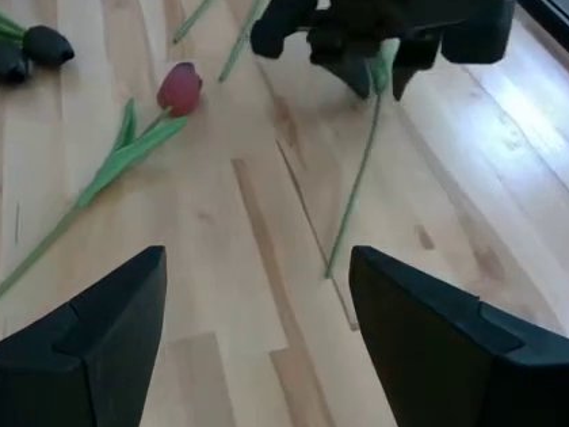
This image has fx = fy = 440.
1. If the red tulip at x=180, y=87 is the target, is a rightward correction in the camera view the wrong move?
Yes.
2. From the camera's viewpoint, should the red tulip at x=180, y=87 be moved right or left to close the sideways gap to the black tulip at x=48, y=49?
Left.
